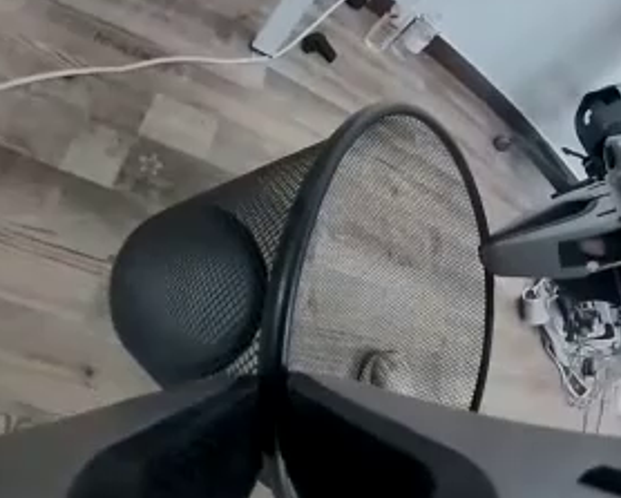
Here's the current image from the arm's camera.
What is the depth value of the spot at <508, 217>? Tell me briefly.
The spot at <508, 217> sits 1.098 m from the camera.
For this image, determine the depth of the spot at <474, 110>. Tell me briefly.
From where the picture was taken, the spot at <474, 110> is about 1.240 m away.
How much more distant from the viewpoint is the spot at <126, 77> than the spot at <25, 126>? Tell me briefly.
Depth-wise, the spot at <126, 77> exceeds the spot at <25, 126> by 0.109 m.
